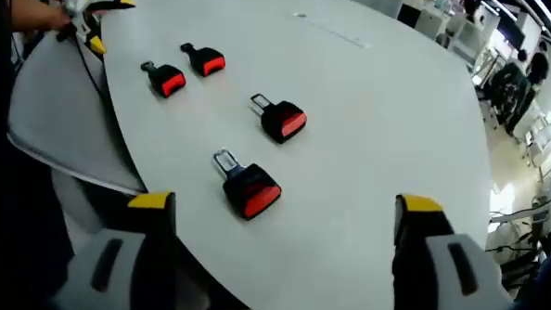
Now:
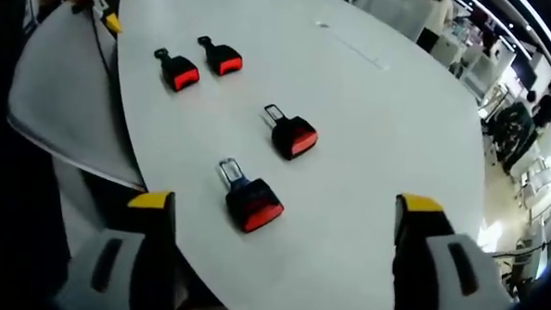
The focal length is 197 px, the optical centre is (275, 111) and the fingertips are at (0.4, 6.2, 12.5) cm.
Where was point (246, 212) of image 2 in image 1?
[243, 197]
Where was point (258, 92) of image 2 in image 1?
[243, 85]
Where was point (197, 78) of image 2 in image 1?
[183, 82]
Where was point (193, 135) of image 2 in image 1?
[185, 134]
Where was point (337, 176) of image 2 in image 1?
[330, 154]
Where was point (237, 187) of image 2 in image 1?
[232, 176]
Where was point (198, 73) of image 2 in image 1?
[183, 78]
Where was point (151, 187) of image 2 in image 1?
[150, 188]
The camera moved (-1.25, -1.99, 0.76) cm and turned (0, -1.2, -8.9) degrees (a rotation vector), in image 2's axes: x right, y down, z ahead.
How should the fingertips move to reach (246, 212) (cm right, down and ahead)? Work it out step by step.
In image 1: (243, 197)
Lens distortion: too large to triangulate
Depth ≈ 17.6 cm
Right of the camera ≈ -3.0 cm
Down from the camera ≈ 10.0 cm
Offset = (right, down, depth) - fingertips = (-3.0, 10.0, 17.6) - (0.4, 6.2, 12.5) = (-3.4, 3.8, 5.1) cm
Would the fingertips close on that exact spot? no
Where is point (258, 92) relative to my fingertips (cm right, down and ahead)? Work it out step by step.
In image 1: (243, 85)
Lens distortion: small
Without the rotation = (243, 85) rotated by (0, 1.2, 8.9) degrees = (252, 81)
Shift in y = 81 - 92 = -11 px
Pixels from centre = 81 - 111 = -30 px
Depth = (focal length * move down - pixels from centre * move ahead) / shift = (197 * (-1.99) - (-30) * 0.76) / (-11) = (-392.03 - (-22.8)) / (-11) = -369.23 / (-11) = 33.6 cm
Right of the camera = (x - centre x) * depth / focal length = (258 - 275) * 33.6 / 197 = -2.9 cm
Down from the camera = (y - centre y) * depth / focal length = (92 - 111) * 33.6 / 197 = -3.2 cm
Offset = (right, down, depth) - fingertips = (-2.9, -3.2, 33.6) - (0.4, 6.2, 12.5) = (-3.3, -9.4, 21.1) cm
Would the fingertips close on that exact spot? no
